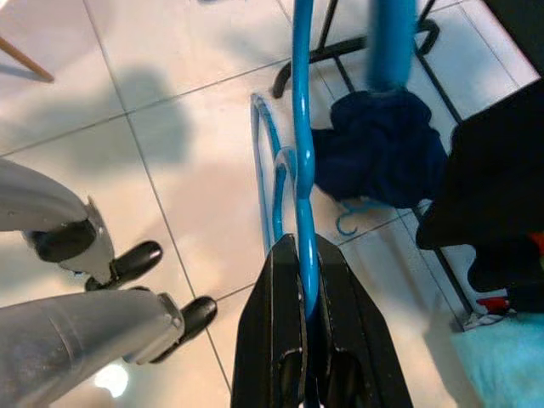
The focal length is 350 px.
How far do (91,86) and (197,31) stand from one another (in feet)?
0.997

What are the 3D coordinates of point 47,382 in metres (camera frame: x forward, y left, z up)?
(0.276, 0.181, -0.148)

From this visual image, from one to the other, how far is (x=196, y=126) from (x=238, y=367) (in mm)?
791

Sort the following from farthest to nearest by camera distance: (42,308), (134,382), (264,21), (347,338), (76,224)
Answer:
(264,21) → (134,382) → (76,224) → (42,308) → (347,338)

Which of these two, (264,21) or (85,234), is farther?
(264,21)

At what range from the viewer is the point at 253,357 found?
6.4 cm

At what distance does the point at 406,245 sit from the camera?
75.7 centimetres

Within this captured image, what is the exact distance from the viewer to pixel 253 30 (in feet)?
2.972

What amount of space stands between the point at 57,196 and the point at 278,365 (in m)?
0.430

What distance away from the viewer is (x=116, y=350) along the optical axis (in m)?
0.372

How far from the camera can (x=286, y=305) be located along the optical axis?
7.3 centimetres

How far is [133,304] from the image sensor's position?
407 mm

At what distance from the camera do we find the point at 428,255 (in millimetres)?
758

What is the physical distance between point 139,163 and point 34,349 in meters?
0.557

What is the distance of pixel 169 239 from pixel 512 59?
3.222 feet

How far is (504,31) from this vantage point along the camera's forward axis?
93.1 centimetres

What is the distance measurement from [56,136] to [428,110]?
0.812 meters

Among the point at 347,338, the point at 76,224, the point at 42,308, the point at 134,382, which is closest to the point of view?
the point at 347,338

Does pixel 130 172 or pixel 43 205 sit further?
pixel 130 172

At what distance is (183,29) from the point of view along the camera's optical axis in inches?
35.47

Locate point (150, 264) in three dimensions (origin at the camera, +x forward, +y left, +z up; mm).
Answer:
(687, 243, -131)

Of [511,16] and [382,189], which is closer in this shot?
[382,189]

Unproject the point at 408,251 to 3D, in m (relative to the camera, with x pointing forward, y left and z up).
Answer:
(0.753, -0.300, -0.114)
